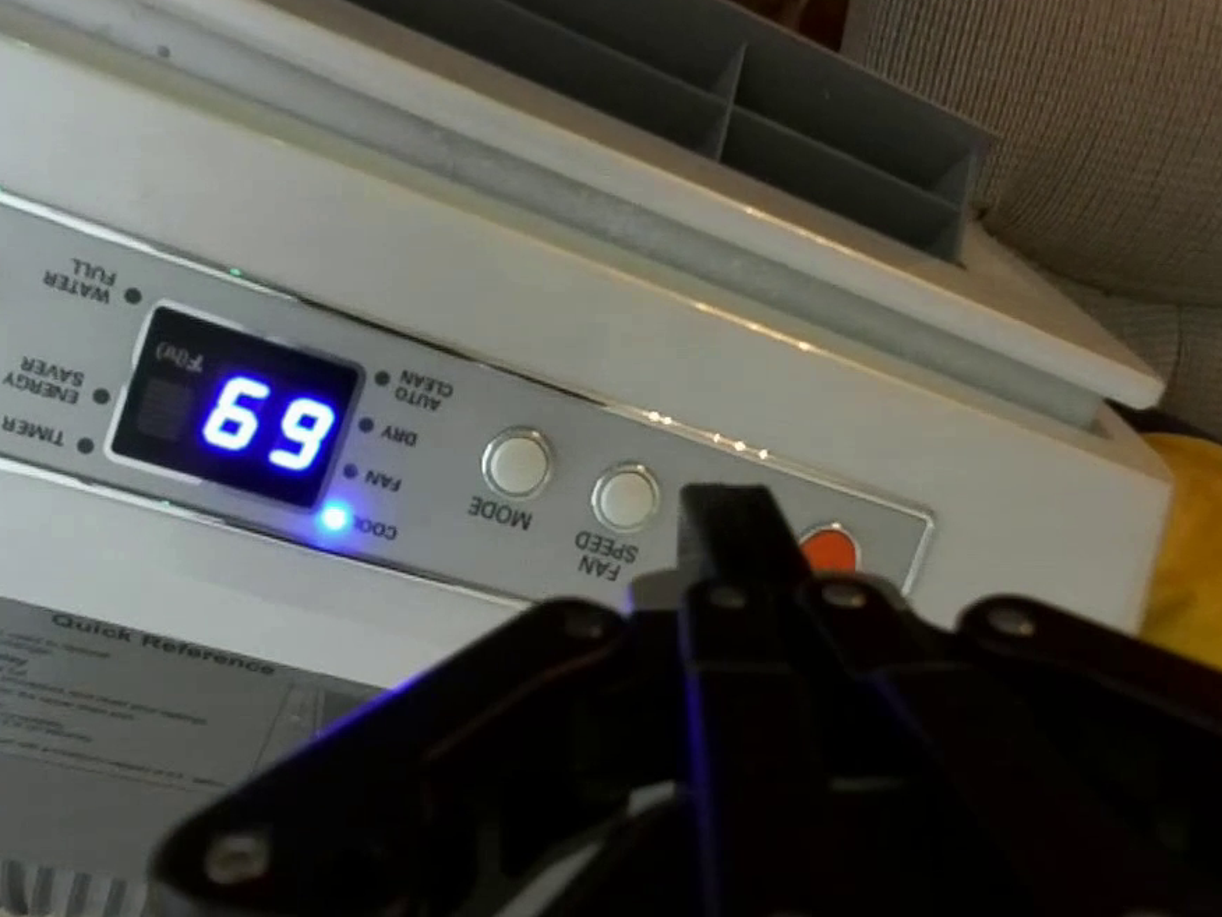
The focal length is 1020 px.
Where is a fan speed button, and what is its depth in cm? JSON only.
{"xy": [625, 497], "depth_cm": 22.3}
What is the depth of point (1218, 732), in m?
0.10
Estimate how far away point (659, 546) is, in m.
0.23
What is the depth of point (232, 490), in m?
0.20
